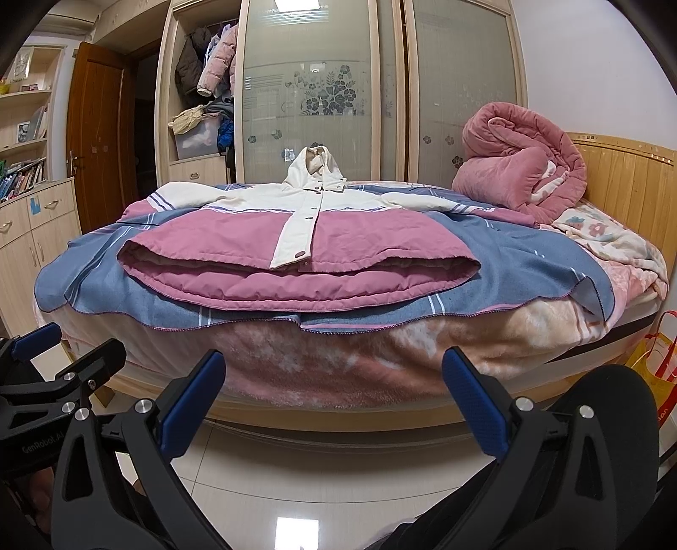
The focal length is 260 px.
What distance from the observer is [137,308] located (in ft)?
0.997

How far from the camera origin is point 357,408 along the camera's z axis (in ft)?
1.214

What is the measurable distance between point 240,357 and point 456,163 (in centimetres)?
152.8

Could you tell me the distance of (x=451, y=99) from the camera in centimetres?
114.5

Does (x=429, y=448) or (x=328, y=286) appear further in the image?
(x=429, y=448)

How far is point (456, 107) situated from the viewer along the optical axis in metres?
1.165

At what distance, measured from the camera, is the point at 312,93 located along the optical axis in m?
1.168

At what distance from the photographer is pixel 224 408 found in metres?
0.392

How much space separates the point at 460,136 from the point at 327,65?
0.866 meters

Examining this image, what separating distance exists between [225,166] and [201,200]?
3.112 ft

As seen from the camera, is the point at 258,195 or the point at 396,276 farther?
the point at 258,195

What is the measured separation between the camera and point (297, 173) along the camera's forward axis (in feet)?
2.848

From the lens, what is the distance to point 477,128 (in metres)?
0.855

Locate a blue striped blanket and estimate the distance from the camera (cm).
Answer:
(529, 262), 35.9 cm

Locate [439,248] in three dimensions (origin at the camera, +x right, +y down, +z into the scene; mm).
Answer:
(150, -40, 352)

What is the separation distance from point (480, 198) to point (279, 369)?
39.47 inches

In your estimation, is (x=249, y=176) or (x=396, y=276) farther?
(x=249, y=176)

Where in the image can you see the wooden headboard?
(622, 178)

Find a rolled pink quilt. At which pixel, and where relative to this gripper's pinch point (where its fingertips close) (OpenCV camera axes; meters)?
(516, 165), offset (0.683, -0.453, 0.607)

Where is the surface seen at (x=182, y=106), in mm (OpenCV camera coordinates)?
(-1074, -1199, 1306)
